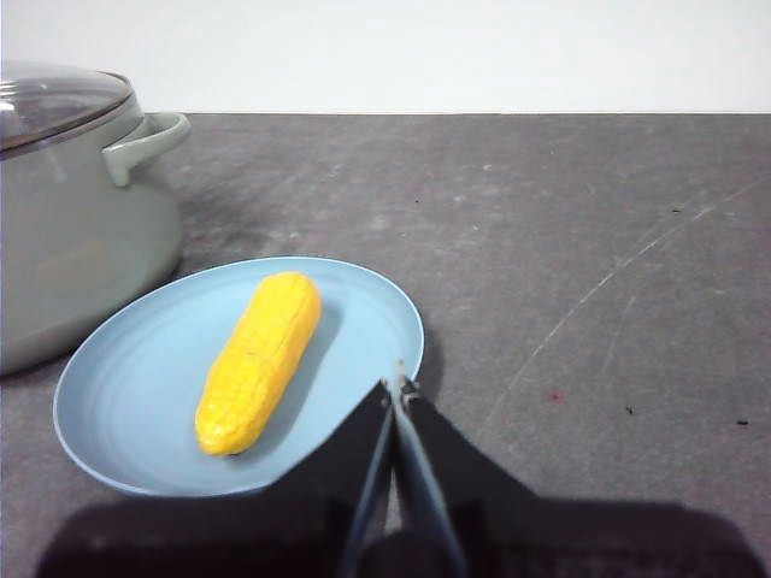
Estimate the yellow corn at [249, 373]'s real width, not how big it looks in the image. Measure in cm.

About 3.8 cm across.

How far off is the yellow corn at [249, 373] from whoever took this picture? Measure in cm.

Close to 27.0 cm.

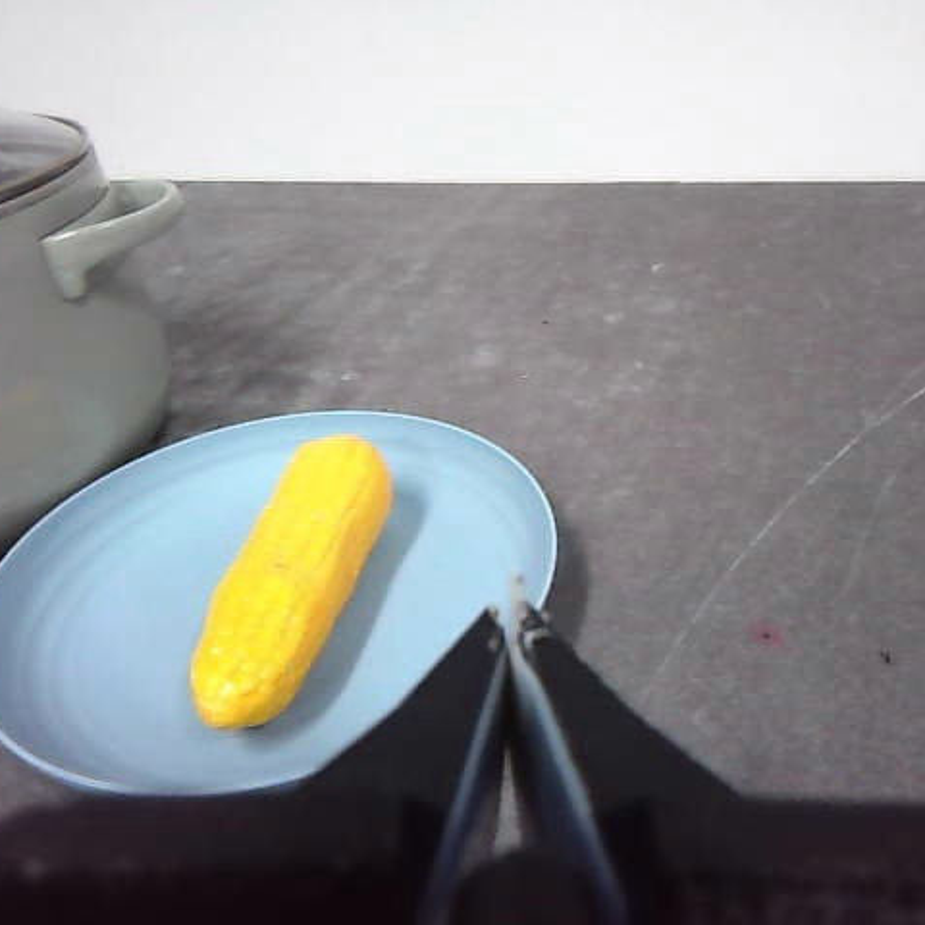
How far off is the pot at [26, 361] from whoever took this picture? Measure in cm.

Close to 31.8 cm.

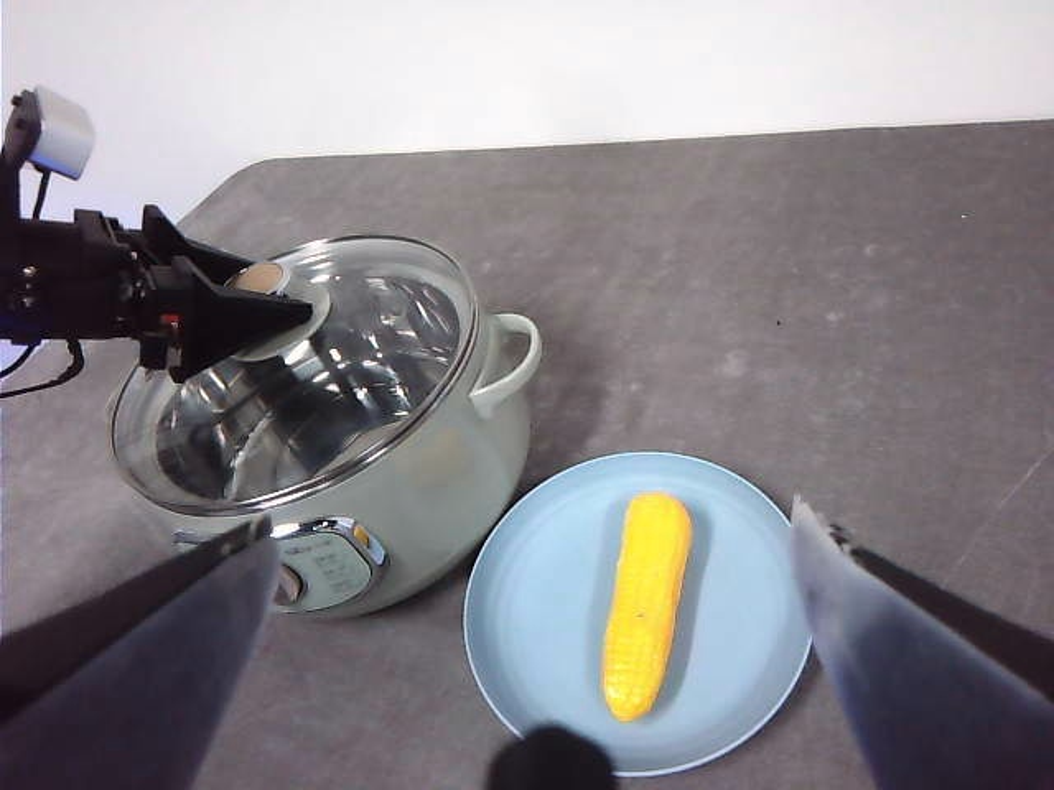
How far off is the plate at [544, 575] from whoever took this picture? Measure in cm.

Close to 46.5 cm.

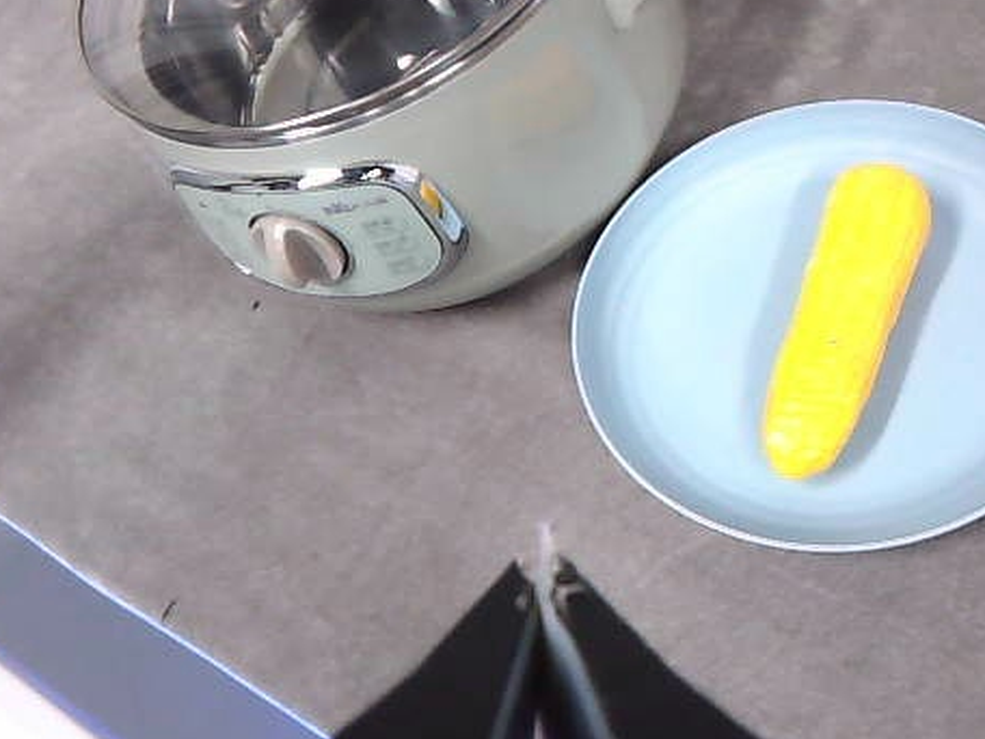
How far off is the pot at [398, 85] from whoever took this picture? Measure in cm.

Close to 33.3 cm.

